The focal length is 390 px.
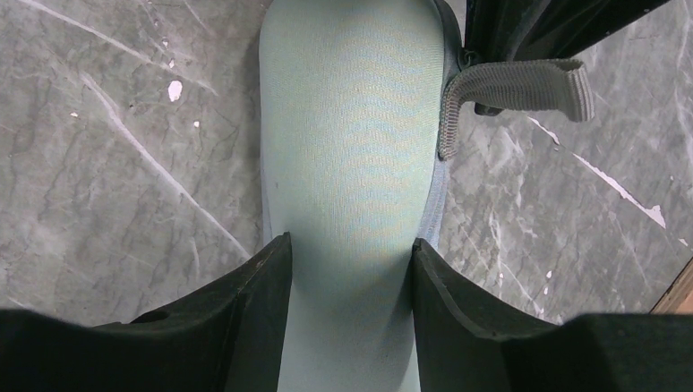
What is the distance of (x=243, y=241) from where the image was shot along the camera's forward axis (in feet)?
0.596

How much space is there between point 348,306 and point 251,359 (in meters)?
0.046

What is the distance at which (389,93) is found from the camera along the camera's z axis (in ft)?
0.407

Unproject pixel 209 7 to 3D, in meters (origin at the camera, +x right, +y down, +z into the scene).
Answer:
(-0.056, -0.077, 0.162)

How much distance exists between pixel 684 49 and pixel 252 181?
27.4 centimetres

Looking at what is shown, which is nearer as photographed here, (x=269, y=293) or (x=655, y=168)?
(x=269, y=293)

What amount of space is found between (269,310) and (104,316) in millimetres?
106

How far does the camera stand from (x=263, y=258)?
12.2cm

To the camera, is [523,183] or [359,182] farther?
[523,183]

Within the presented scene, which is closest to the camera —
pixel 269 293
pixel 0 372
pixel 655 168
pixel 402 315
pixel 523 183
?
pixel 0 372

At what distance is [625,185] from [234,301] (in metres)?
0.254

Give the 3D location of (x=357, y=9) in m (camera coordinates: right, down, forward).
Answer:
(0.004, -0.059, 0.123)

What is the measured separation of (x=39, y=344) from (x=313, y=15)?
0.115 metres

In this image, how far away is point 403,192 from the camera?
0.129 m

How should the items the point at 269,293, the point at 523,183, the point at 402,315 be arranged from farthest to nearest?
the point at 523,183
the point at 402,315
the point at 269,293

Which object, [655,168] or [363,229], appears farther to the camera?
[655,168]

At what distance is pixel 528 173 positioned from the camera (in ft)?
0.711

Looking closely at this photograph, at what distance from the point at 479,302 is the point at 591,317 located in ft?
0.176

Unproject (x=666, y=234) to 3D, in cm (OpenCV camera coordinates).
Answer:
(22.1, 2.6, 25.5)

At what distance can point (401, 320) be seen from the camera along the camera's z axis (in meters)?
0.134

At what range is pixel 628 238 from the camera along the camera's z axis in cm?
24.6

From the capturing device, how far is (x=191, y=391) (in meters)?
0.064

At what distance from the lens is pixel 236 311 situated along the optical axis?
0.278 ft
